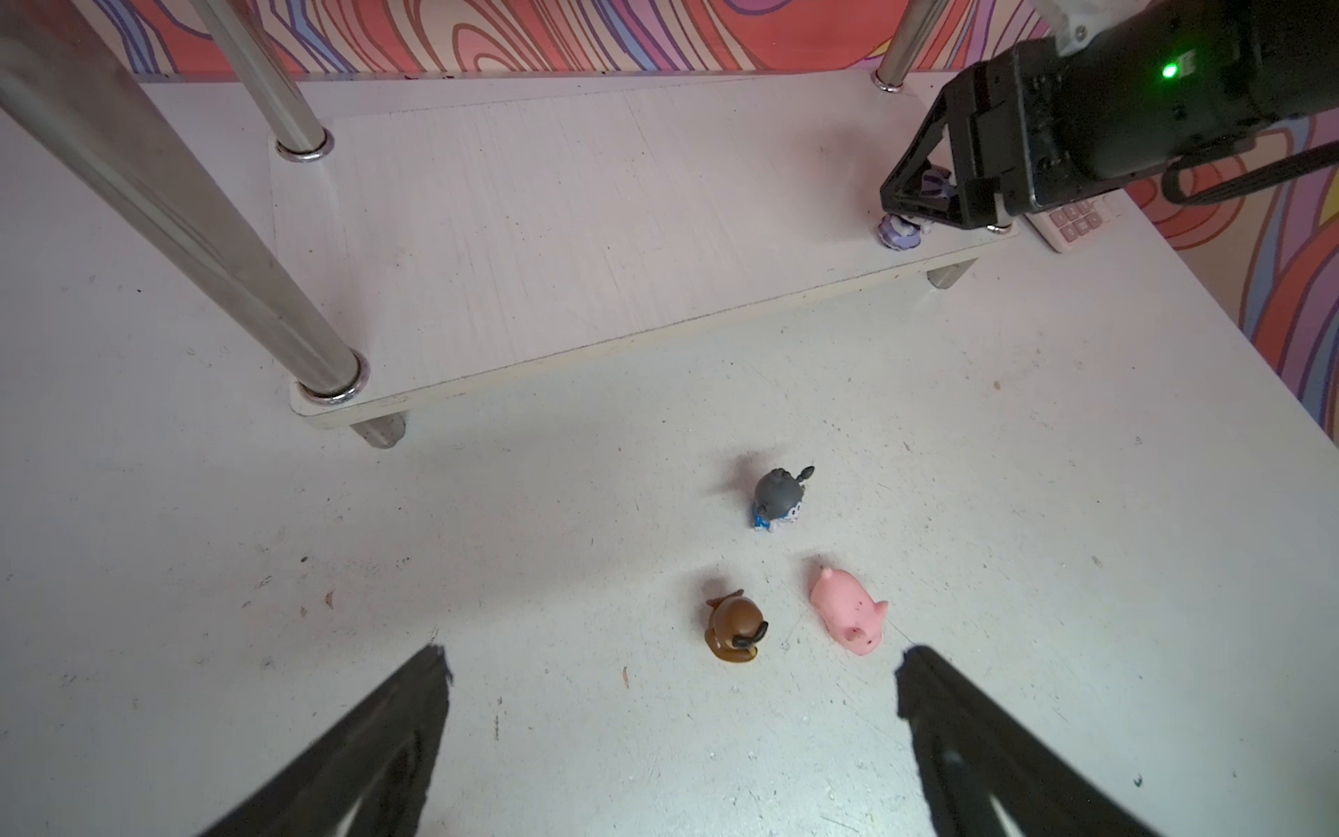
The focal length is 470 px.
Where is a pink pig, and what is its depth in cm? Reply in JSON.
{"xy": [853, 617], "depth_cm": 26.8}
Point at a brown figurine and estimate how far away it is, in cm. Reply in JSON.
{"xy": [736, 626], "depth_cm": 24.0}
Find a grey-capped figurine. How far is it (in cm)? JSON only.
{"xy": [778, 492], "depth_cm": 27.4}
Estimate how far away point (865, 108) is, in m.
0.403
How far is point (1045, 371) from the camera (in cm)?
40.3
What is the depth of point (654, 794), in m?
0.240
